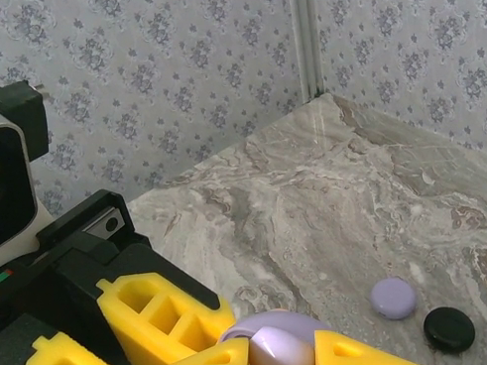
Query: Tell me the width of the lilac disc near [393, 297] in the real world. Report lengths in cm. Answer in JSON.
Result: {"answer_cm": 4.9}
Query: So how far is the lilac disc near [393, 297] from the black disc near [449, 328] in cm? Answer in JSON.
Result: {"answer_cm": 6.5}
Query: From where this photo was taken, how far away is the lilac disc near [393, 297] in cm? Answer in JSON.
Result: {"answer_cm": 43.2}
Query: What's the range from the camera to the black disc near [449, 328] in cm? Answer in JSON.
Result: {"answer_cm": 39.2}
